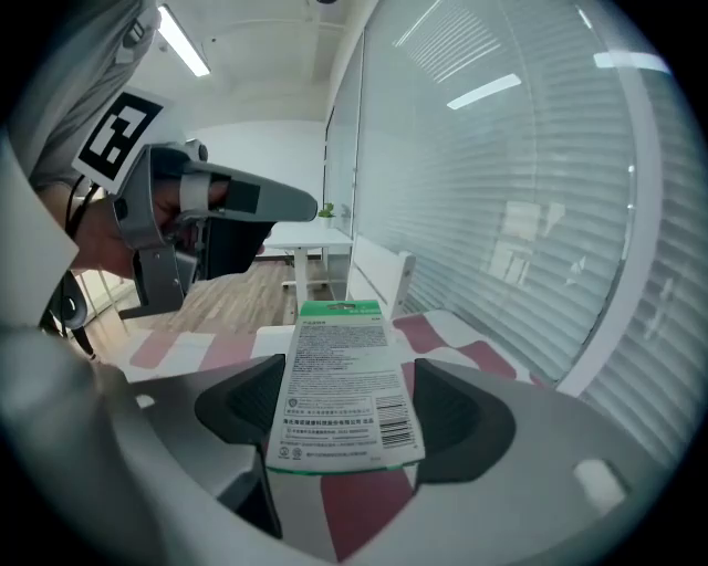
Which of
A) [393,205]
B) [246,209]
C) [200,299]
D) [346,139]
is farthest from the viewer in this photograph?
[200,299]

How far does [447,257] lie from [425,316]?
14.2cm

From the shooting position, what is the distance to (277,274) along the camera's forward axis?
2119 mm

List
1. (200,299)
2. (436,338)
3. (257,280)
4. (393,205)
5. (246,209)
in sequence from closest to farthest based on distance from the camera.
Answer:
(246,209) < (436,338) < (393,205) < (200,299) < (257,280)

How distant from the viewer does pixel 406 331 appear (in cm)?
26.1

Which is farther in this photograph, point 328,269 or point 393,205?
point 328,269

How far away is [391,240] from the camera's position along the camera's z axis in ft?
1.90

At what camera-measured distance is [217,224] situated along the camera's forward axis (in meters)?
0.10

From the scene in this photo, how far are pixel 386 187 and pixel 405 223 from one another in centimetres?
19.9

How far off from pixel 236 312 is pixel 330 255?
107.4 cm

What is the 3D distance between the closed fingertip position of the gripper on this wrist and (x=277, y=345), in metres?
0.15

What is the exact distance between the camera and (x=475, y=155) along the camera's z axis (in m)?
0.22

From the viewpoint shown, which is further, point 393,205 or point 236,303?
point 236,303

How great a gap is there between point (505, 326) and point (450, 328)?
93mm

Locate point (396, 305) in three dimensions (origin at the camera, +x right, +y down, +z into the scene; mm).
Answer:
(86, 53, 342)

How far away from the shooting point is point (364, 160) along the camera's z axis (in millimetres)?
743

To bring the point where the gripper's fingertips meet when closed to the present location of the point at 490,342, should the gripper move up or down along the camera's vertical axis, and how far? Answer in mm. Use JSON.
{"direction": "down", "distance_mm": 54}

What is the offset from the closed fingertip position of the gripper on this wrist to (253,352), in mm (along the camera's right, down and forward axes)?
(-129, 44, 88)

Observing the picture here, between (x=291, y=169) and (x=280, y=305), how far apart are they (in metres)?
2.06

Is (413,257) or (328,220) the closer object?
(413,257)

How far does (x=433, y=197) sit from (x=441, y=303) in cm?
25.3

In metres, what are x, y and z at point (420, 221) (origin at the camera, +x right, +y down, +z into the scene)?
(0.173, -0.155, 0.412)

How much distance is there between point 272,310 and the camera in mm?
1420

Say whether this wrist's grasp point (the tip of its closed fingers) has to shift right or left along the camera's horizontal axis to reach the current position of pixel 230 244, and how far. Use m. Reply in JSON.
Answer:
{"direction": "left", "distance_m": 0.096}

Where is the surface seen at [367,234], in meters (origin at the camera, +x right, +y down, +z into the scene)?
(0.060, -0.219, 0.788)

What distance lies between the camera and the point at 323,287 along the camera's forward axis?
1.84 m

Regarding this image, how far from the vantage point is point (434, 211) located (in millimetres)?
359
